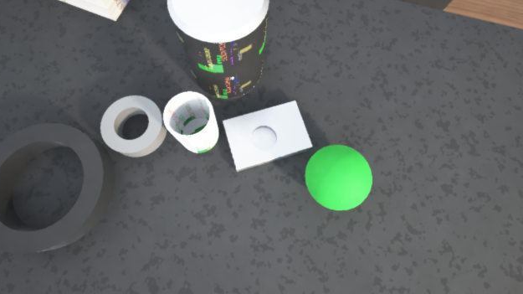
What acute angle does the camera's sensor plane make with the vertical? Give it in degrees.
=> 77
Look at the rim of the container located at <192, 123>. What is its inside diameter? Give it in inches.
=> 1.4
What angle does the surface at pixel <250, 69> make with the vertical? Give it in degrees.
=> 0
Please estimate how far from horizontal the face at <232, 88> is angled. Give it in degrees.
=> 90
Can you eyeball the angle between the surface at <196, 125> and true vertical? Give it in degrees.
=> 90
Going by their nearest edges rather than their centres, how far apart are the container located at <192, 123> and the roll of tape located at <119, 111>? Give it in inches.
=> 0.6
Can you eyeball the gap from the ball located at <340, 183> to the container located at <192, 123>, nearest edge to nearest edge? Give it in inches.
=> 3.4
